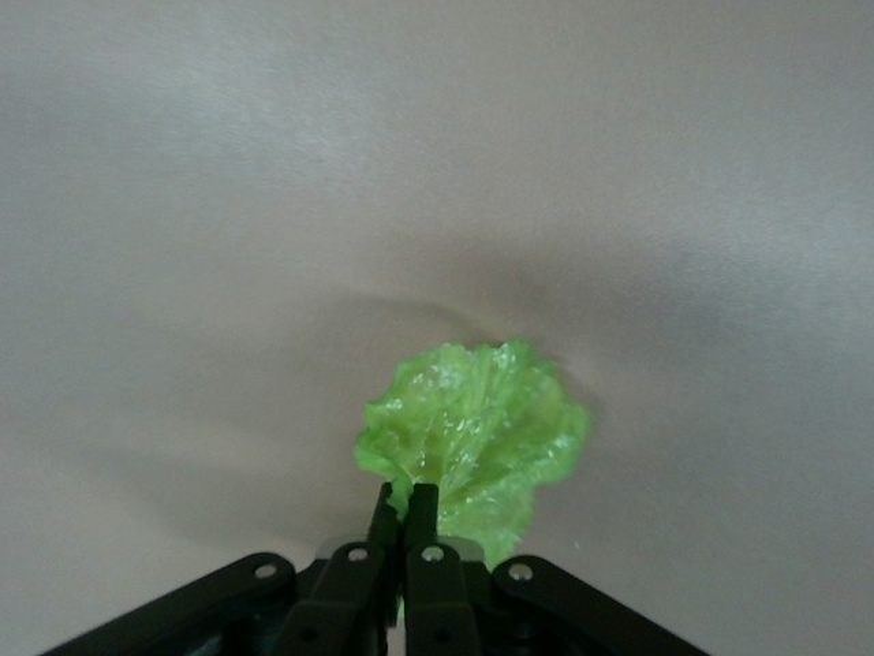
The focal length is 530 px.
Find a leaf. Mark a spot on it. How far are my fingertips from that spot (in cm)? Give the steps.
Where the fingertips would meet: at (408, 534), depth ≈ 16.4 cm
Leaf: at (481, 432), depth ≈ 17.7 cm
Ahead = object depth − fingertip depth = 17.7 − 16.4 = 1.3 cm
Right of the fingertips ≈ 2.4 cm
Down from the fingertips ≈ -2.9 cm
Distance = √(ahead² + right² + down²) = √(1.3² + 2.4² + (-2.9)²) = 4.0 cm
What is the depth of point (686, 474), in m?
0.22
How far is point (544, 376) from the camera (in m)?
0.20
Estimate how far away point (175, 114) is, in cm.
19.1
